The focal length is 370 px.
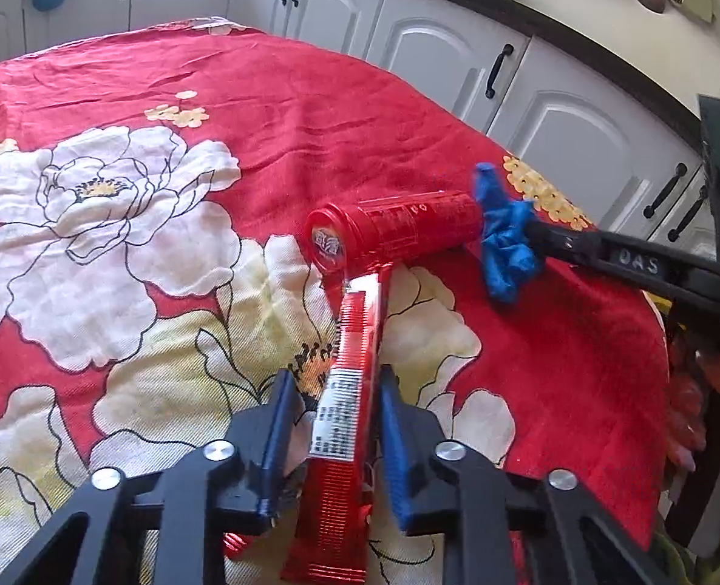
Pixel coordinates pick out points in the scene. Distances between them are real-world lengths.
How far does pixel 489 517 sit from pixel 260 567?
6.5cm

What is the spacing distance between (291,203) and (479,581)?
0.173m

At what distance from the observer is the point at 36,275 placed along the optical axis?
108 millimetres

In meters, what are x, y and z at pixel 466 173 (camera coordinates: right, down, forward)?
(0.083, -0.091, 0.269)

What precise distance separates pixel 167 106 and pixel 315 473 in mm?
256

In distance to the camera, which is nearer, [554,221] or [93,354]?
[93,354]

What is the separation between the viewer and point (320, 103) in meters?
0.275

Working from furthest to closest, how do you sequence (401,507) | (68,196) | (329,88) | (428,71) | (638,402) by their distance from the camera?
(428,71), (329,88), (638,402), (68,196), (401,507)

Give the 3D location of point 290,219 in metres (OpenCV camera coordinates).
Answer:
(-0.033, -0.035, 0.174)

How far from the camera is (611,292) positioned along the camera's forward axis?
234 mm

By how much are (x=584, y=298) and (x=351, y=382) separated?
0.195m

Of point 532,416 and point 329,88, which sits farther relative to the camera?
point 329,88

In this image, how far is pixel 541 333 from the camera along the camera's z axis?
7.18 inches

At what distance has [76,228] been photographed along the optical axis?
13.0 cm

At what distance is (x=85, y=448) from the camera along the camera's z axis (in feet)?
0.270

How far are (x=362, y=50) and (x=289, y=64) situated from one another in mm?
686

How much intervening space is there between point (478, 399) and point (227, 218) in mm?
136

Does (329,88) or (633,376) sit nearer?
(633,376)

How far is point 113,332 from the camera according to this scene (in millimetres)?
110

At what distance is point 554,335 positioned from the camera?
18.5 cm

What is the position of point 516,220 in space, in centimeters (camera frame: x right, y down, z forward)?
(9.0, -4.1, 19.9)

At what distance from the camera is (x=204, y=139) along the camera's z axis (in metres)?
0.200

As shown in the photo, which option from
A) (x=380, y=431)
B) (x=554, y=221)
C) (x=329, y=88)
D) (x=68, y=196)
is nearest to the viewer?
(x=380, y=431)
